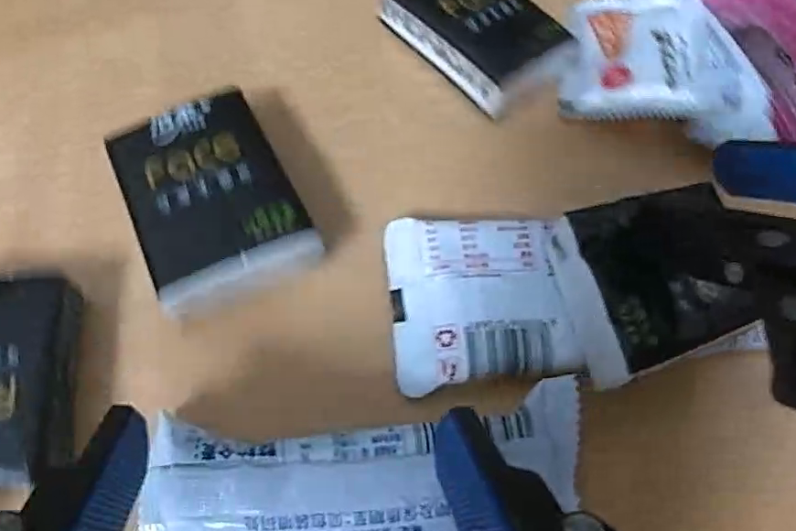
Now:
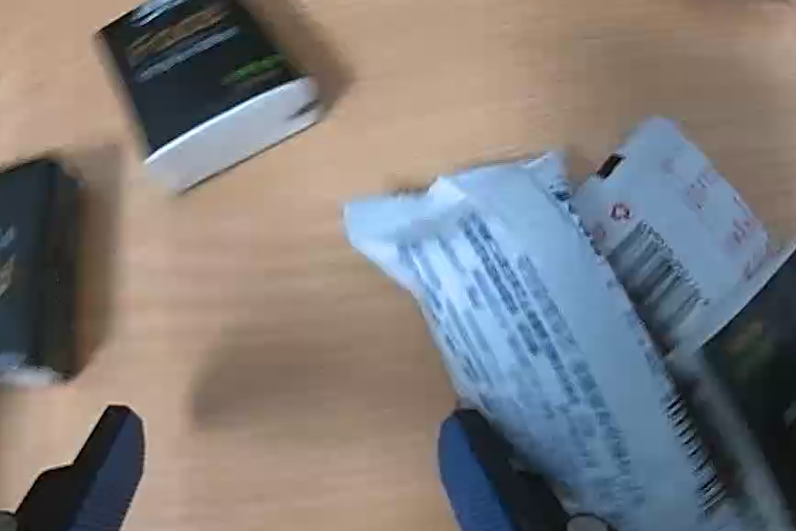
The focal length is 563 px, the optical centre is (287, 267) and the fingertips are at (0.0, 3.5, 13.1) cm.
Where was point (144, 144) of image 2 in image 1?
[150, 268]
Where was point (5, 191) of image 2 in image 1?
[9, 305]
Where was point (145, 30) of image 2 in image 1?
[163, 152]
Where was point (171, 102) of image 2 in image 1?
[185, 235]
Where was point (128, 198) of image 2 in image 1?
[131, 319]
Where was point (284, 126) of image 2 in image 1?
[290, 272]
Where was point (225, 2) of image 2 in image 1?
[243, 133]
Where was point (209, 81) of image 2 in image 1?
[224, 218]
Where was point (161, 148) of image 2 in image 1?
[172, 282]
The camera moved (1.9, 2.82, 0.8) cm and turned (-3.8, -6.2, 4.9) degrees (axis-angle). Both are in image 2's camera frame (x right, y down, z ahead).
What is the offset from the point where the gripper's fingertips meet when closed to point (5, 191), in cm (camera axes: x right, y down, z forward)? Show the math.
Match in image 1: (9, 305)
Lens distortion: too large to triangulate
Depth ≈ 14.6 cm
Right of the camera ≈ -8.1 cm
Down from the camera ≈ -2.2 cm
From the fingertips = (right, down, depth) − fingertips = (-8.1, -2.2, 14.6) − (0.0, 3.5, 13.1) = (-8.1, -5.7, 1.5) cm
Between the fingers? no
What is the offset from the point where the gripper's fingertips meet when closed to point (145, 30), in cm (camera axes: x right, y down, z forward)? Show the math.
Match in image 1: (163, 152)
Lens distortion: too large to triangulate
Depth ≈ 15.5 cm
Right of the camera ≈ -4.3 cm
Down from the camera ≈ -7.1 cm
From the fingertips = (right, down, depth) − fingertips = (-4.3, -7.1, 15.5) − (0.0, 3.5, 13.1) = (-4.3, -10.6, 2.4) cm
Between the fingers? no
